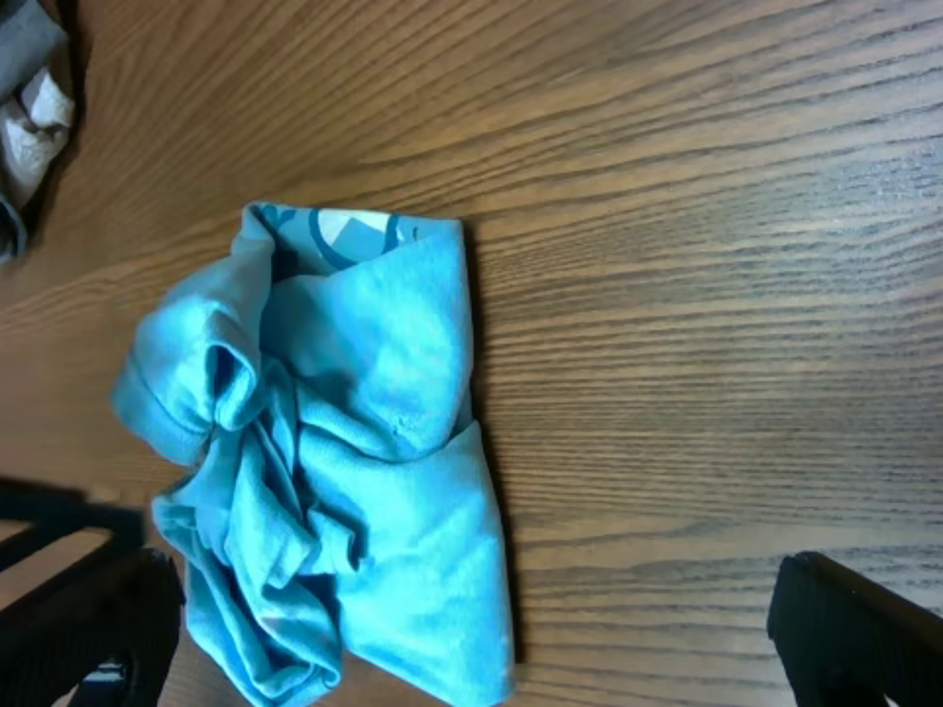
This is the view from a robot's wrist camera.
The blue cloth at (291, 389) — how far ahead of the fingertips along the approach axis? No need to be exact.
18 centimeters
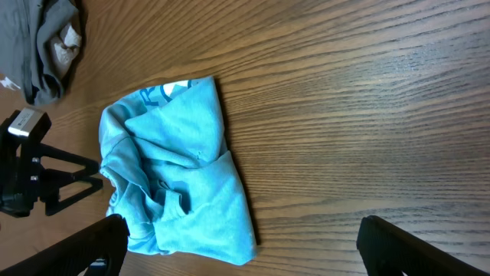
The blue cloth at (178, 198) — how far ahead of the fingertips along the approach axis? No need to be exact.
15 centimeters
